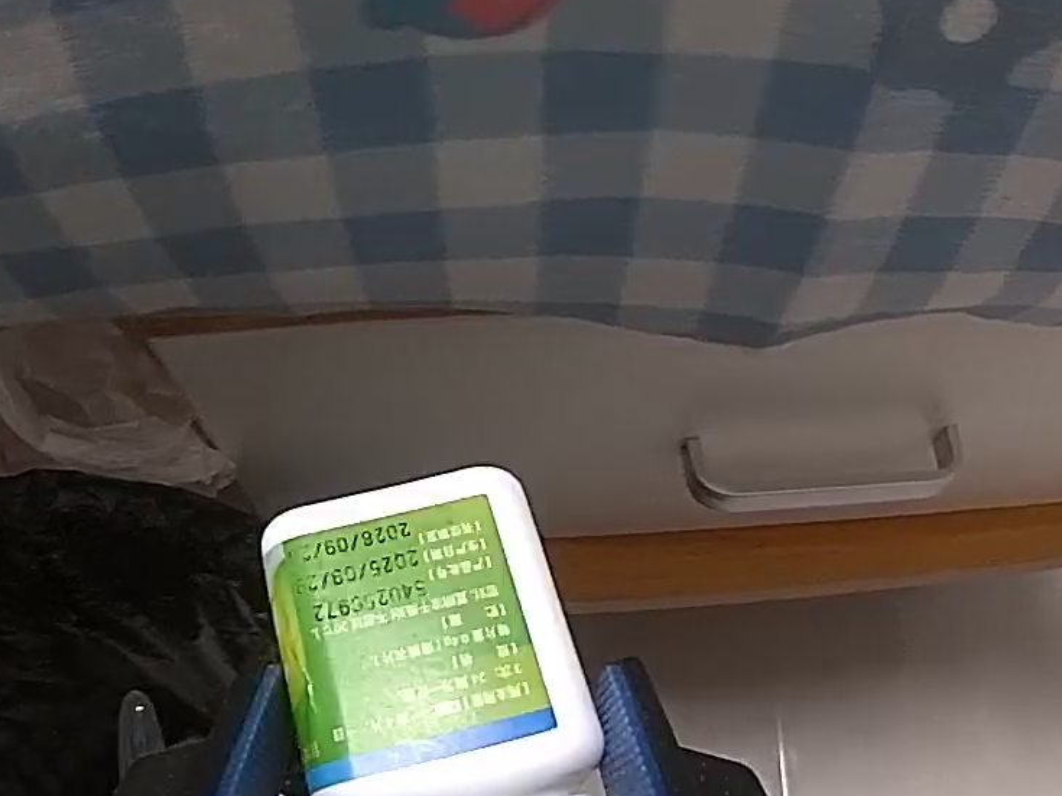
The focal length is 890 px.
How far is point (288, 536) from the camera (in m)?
0.12
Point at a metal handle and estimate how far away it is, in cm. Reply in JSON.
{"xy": [822, 494], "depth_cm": 28.3}
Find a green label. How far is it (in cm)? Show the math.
Position in the image: (429, 663)
Edges: (285, 668), (521, 609)
Apparent span = √((521 - 285)² + (668 - 609)²) = 243 px
Actual span ≈ 3.3 cm
Depth = focal length · actual span / apparent span = 890 · 3.3 / 243 = 12.1 cm
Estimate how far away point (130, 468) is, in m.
0.27
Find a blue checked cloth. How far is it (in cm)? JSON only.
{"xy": [429, 132], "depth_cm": 11.5}
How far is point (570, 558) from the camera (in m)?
0.34
